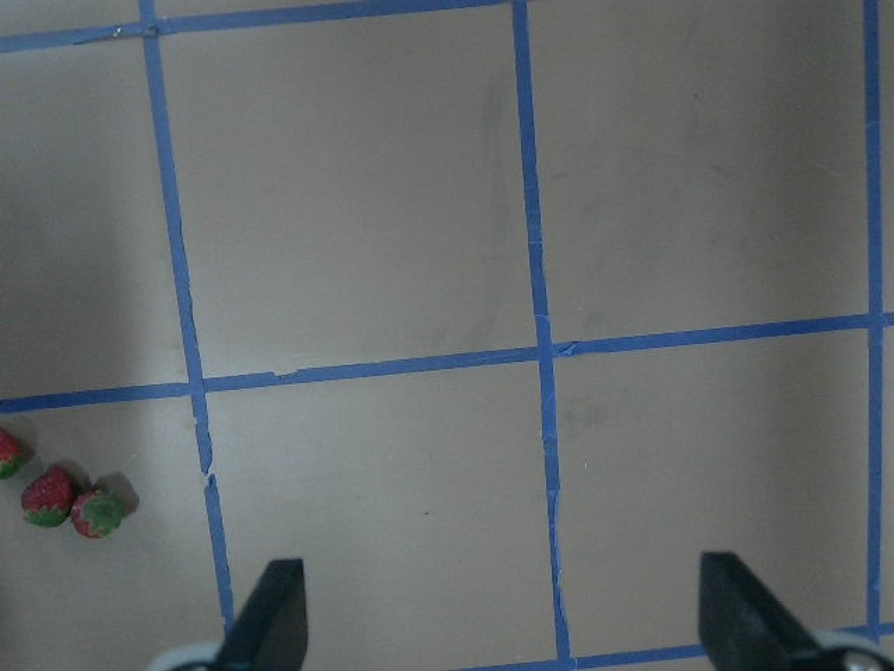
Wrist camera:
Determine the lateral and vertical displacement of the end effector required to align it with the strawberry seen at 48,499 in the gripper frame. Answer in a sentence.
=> The sideways and vertical offset from the gripper's axis to the strawberry seen at 48,499 is 283 millimetres to the left and 78 millimetres down.
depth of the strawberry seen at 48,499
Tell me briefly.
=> Looks like 431 millimetres.
